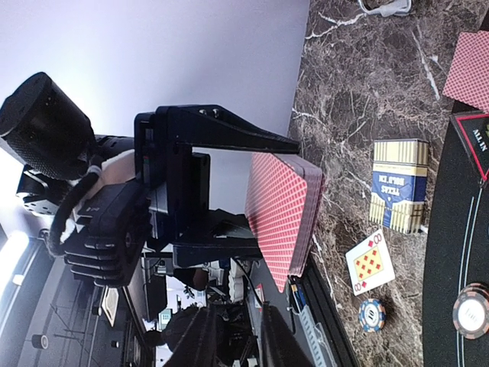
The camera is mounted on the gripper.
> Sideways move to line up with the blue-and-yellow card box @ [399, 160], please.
15.8 cm right
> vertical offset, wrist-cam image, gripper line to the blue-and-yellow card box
1.3 cm up
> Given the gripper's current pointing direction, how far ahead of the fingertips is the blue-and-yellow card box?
~14.8 cm
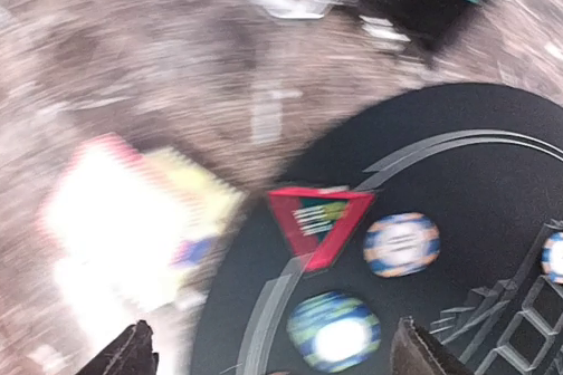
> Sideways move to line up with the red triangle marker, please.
3.1 cm right
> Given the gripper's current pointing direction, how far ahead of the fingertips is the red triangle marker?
~14.6 cm
